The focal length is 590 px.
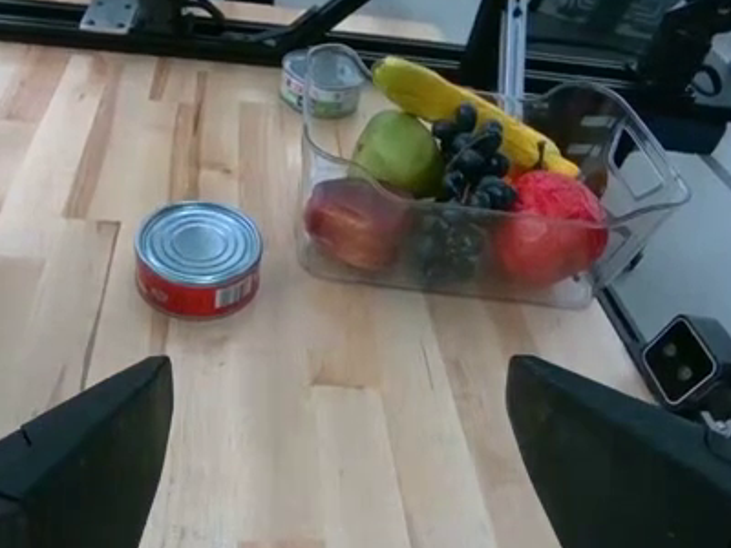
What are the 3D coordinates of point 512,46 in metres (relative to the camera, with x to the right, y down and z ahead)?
(0.154, -0.243, 0.655)

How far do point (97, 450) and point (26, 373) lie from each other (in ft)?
0.99

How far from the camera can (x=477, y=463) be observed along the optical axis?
1.147 feet

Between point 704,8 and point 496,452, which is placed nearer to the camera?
point 496,452

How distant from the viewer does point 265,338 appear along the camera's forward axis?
37.9 centimetres

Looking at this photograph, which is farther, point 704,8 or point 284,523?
point 704,8

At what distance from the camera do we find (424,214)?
38.8 centimetres

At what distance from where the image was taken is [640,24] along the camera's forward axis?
1.86m

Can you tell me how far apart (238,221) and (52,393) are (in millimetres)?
163

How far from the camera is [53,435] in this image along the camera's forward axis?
67mm

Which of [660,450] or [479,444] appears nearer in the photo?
[660,450]

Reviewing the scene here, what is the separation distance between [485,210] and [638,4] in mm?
1777

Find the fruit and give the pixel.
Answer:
[455,201]

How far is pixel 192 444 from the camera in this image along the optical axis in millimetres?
315

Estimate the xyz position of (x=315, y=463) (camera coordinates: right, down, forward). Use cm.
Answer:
(-2.8, 10.4, 32.6)

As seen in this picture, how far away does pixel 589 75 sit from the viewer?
0.78 m

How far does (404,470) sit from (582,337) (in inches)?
7.24

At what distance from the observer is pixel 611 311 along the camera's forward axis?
18.54 inches
